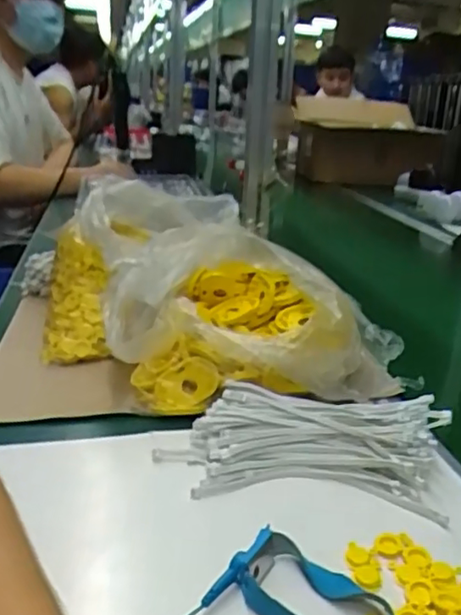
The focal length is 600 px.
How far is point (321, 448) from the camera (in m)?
0.44
